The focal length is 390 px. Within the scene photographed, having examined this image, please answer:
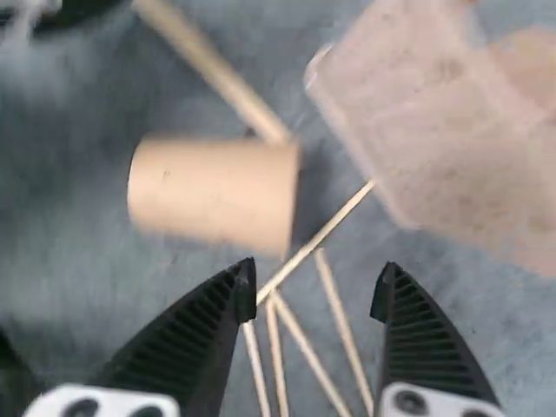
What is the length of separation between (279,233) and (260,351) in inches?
4.81

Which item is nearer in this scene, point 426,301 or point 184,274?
point 426,301

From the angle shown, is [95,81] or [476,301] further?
[476,301]

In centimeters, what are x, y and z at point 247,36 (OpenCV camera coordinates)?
(-2.6, -11.2, 25.7)

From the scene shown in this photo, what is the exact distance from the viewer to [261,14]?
257 millimetres

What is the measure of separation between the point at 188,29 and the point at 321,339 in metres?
0.231

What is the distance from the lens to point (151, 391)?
79 millimetres

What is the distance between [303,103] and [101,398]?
0.745 ft

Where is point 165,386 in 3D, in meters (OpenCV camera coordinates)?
(-0.025, 0.036, 0.080)

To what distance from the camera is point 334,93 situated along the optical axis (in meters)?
0.235

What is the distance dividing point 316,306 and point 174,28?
21.1 centimetres

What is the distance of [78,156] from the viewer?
0.247m

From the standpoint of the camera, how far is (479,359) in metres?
0.313

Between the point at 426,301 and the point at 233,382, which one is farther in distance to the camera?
the point at 233,382

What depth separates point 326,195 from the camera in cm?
27.7

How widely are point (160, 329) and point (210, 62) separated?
0.201m

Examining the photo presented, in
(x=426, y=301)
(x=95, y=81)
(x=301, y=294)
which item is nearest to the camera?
(x=426, y=301)

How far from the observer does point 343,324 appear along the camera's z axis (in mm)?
291

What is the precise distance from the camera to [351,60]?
7.51 inches

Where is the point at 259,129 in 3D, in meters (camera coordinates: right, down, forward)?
(-0.018, -0.053, 0.261)

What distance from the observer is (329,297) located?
287 millimetres

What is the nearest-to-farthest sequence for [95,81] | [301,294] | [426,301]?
1. [426,301]
2. [95,81]
3. [301,294]

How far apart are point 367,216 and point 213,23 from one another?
0.547 ft
